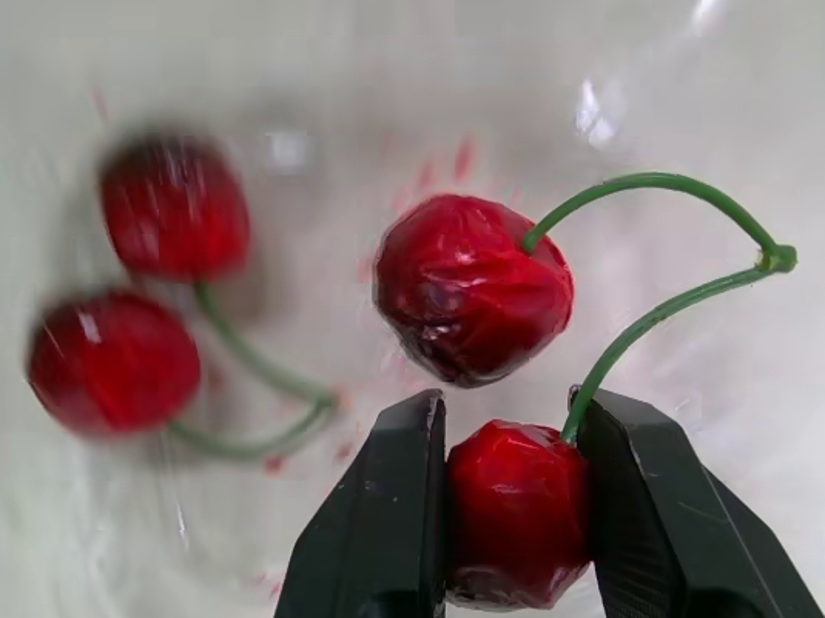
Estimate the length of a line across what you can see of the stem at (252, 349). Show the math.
Physical size ≈ 3.5 cm
Edge pixels: (197, 302), (318, 405)
Size in pixels = √((318 − 197)² + (405 − 302)²) = 159 px
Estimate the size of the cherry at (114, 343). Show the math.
Physical size ≈ 2.8 cm
Edge pixels: (114, 292), (114, 433)
Size in pixels = 433 − 292 = 141 px
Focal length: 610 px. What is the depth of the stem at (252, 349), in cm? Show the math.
Distance from the camera = focal length × physical size / size in pixels = 610 × 3.5 / 159 = 13.4 cm
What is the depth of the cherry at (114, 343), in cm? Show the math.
Distance from the camera = focal length × physical size / size in pixels = 610 × 2.8 / 141 = 12.1 cm
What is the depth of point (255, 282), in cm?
13.7
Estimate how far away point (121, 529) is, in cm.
13.6
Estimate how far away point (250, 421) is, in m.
0.139
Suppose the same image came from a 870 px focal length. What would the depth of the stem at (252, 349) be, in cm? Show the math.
Distance from the camera = focal length × physical size / size in pixels = 870 × 3.5 / 159 = 19.2 cm
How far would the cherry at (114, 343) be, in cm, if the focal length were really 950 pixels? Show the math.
Distance from the camera = focal length × physical size / size in pixels = 950 × 2.8 / 141 = 18.9 cm
